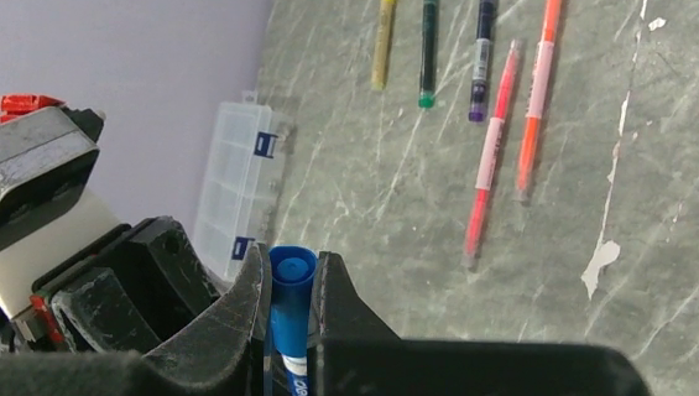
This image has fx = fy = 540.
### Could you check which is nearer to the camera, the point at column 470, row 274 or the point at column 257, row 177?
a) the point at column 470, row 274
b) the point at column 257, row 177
a

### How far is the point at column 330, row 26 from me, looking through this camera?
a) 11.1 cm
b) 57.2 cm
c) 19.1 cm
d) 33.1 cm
b

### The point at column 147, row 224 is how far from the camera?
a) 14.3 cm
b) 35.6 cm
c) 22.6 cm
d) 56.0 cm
c

